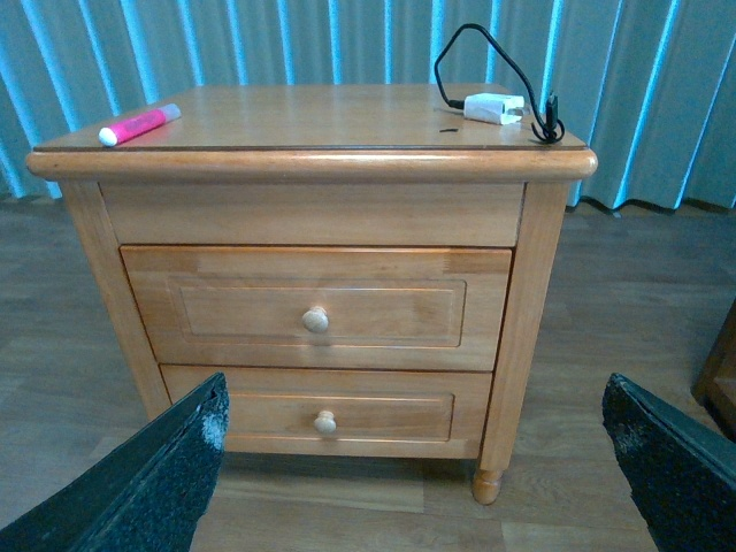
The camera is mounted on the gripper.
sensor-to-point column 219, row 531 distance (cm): 60.9
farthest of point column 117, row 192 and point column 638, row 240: point column 638, row 240
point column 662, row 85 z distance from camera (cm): 130.3
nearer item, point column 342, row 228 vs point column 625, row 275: point column 342, row 228
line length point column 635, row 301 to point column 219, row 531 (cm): 97.0
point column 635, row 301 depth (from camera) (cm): 104.8
